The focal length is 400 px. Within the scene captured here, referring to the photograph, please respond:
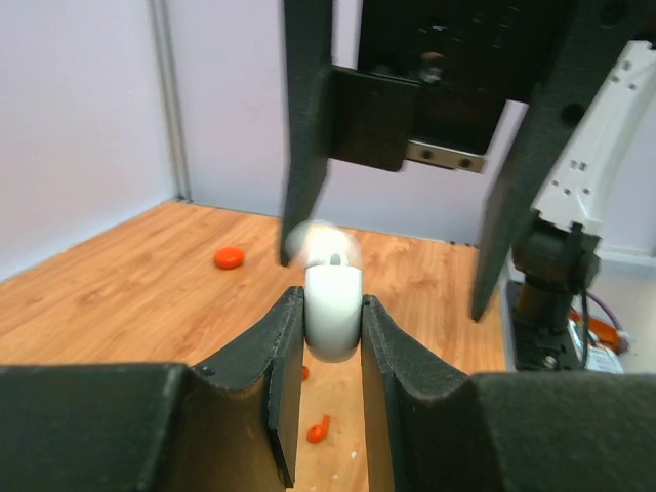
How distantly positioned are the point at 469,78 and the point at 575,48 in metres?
0.043

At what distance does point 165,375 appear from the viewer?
3.9cm

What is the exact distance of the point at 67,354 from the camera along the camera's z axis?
45.6 cm

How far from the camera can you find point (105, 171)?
0.769m

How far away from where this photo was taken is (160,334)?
1.618 feet

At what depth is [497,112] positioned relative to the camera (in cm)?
18.1

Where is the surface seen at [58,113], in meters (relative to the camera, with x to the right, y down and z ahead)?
(-0.460, -0.228, 0.660)

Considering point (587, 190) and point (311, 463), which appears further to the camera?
point (587, 190)

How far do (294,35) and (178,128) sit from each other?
86.1cm

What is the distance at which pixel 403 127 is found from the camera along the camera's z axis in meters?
0.189

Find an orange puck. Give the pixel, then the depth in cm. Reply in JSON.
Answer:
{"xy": [230, 257], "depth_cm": 64.4}

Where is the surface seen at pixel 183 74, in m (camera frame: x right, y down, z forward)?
(-0.330, -0.384, 0.870)

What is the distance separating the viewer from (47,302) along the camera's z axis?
54.4 centimetres

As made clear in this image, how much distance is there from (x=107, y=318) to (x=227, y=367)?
0.524 metres

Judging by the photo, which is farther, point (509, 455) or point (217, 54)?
point (217, 54)

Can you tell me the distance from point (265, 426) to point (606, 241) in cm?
85.0

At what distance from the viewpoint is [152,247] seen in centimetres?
70.2

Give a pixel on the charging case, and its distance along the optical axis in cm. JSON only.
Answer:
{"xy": [334, 296], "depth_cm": 12.8}

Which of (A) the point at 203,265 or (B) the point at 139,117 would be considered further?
(B) the point at 139,117
